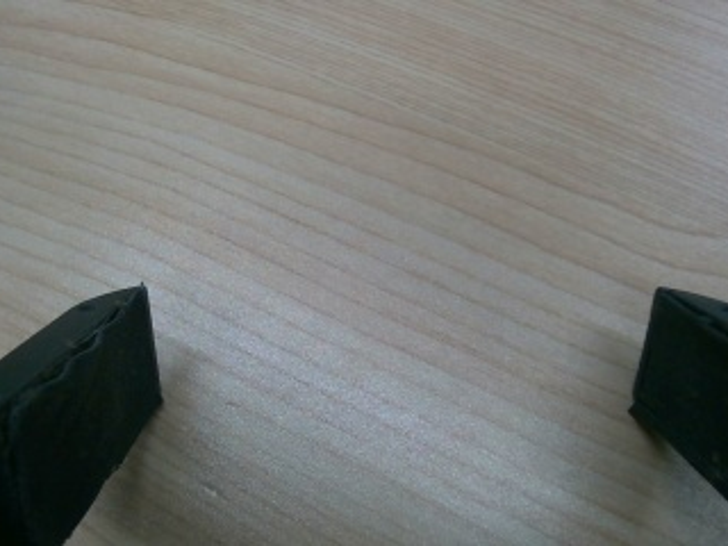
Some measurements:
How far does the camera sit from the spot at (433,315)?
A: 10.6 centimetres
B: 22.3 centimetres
A: 10.6 centimetres
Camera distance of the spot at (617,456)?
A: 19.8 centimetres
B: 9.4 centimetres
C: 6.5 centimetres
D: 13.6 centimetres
B: 9.4 centimetres
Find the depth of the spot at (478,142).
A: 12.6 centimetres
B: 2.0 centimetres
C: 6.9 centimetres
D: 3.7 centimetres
A: 12.6 centimetres
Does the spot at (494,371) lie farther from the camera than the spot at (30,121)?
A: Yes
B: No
B: No
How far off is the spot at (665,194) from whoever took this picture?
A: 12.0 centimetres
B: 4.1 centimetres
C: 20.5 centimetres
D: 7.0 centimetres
A: 12.0 centimetres
